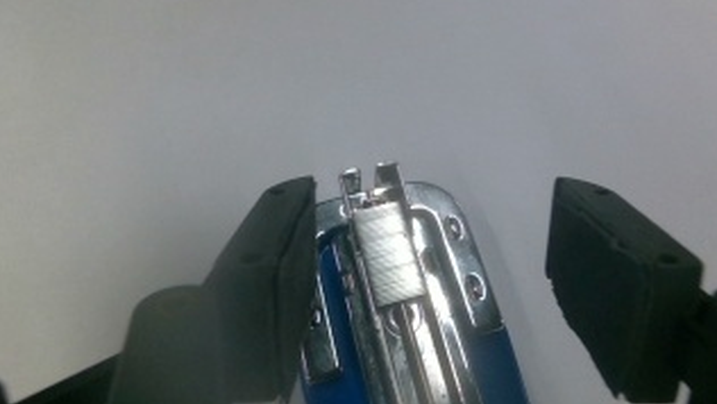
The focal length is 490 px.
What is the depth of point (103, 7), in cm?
18.9
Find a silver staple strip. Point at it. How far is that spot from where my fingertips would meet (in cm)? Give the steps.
Where the fingertips would meet: pixel (428, 221), depth ≈ 11.2 cm
Silver staple strip: pixel (395, 278), depth ≈ 11.5 cm
Ahead = object depth − fingertip depth = 11.5 − 11.2 = 0.3 cm
Right of the fingertips ≈ -0.7 cm
Down from the fingertips ≈ 1.4 cm
Total distance = √(ahead² + right² + down²) = √(0.3² + (-0.7)² + 1.4²) = 1.6 cm
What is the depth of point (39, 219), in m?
0.153
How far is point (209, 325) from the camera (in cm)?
6.3
